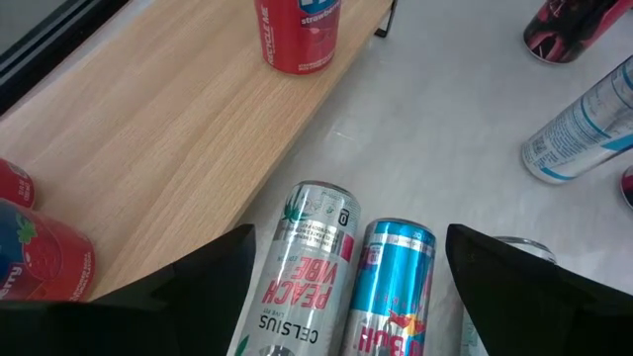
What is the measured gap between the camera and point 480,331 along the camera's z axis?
8.7cm

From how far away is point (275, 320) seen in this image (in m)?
0.189

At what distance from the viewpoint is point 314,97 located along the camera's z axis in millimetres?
269

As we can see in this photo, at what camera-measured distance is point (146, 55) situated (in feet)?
0.927

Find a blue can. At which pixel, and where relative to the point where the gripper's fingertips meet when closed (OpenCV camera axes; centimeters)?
(386, 287), offset (3.3, 4.9, 9.5)

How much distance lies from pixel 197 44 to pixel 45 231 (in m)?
0.201

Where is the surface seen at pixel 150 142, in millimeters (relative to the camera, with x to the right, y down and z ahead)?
(-131, -30, 248)

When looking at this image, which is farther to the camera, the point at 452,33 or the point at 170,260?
the point at 452,33

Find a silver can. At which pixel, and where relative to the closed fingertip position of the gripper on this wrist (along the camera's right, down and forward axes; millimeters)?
(303, 267), offset (-20, 35, 92)

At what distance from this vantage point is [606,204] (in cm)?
29.9

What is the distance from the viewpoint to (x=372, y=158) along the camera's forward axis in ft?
1.003

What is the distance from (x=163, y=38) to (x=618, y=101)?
0.366 m

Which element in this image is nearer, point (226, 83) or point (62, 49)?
point (226, 83)

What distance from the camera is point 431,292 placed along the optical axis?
10.17 inches

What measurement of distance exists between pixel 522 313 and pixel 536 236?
258 mm

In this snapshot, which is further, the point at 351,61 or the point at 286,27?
the point at 351,61

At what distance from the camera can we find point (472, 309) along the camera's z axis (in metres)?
0.091

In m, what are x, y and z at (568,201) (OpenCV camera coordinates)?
(0.234, 0.018, 0.298)

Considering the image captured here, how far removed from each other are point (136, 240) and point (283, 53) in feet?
0.566
